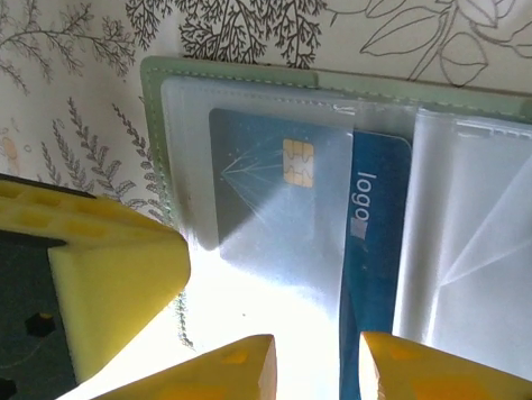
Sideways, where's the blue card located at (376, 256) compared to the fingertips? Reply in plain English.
Measured left/right from the fingertips, the blue card located at (376, 256) sits 0.6 in right.
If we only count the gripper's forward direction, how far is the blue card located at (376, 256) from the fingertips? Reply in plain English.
To be level with the blue card located at (376, 256), the gripper must still advance 0.8 in.
